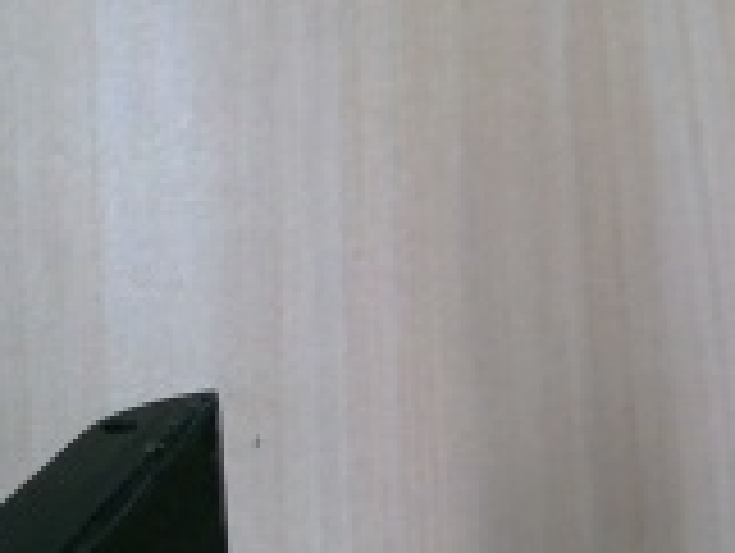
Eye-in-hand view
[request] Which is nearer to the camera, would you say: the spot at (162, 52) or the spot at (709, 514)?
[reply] The spot at (709, 514)
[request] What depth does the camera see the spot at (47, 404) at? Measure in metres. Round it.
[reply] 0.18 m
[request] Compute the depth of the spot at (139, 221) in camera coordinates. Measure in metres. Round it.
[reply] 0.18 m
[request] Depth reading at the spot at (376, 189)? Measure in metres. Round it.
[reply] 0.17 m
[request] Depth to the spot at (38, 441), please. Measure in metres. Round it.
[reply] 0.18 m
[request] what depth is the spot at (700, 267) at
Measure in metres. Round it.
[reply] 0.16 m
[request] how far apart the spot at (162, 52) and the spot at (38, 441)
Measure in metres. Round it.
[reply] 0.07 m
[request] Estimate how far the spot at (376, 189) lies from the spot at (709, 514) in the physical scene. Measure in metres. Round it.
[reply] 0.08 m
